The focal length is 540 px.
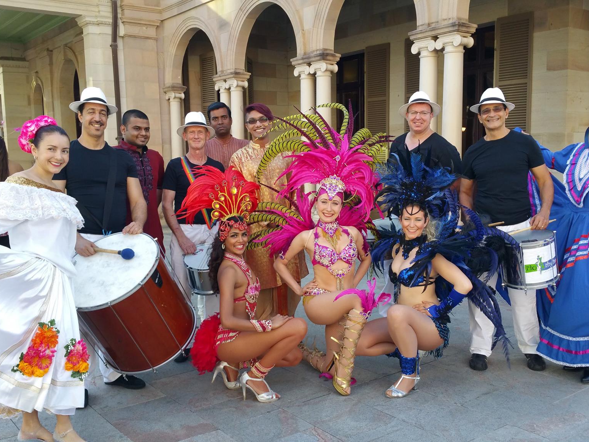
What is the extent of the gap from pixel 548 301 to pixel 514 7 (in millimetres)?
6585

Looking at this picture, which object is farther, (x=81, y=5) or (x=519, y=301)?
(x=81, y=5)

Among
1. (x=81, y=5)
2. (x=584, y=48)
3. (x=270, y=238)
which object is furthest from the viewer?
(x=81, y=5)

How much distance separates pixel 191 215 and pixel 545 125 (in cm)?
670

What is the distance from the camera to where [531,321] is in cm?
391

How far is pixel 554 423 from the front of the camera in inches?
120

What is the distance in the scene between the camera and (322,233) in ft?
11.9

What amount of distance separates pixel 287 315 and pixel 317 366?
17.1 inches

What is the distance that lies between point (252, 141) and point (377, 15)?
8.11 meters

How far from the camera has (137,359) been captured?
3.30 metres

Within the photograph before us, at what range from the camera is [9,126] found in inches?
712

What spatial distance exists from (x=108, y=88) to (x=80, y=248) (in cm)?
966

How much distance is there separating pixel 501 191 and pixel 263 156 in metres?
1.74

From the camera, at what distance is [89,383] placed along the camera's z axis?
3.88 m

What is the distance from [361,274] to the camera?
3.76 meters

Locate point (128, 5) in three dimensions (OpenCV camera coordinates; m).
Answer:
(-3.66, -4.74, 11.98)

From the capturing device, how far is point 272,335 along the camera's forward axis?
3412mm

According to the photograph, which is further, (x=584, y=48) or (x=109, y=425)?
(x=584, y=48)

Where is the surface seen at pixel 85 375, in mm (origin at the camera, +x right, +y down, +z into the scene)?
(-1074, 795, 2800)

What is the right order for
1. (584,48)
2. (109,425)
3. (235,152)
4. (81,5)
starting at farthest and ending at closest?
(81,5) → (584,48) → (235,152) → (109,425)

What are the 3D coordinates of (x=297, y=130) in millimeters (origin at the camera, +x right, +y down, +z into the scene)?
(23, -633, 3785)

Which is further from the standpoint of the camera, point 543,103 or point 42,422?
point 543,103

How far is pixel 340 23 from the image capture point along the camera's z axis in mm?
12159
